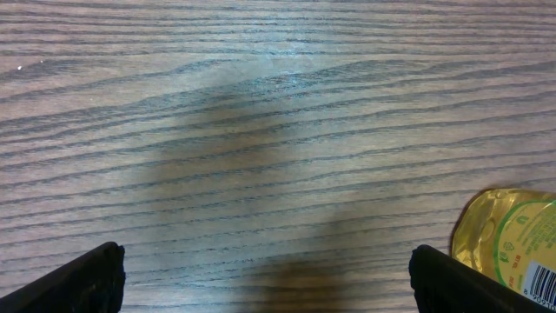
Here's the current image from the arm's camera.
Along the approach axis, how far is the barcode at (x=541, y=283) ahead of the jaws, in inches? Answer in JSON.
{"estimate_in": 0.5}

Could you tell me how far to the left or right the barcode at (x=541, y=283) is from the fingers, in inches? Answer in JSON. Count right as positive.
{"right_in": 4.4}

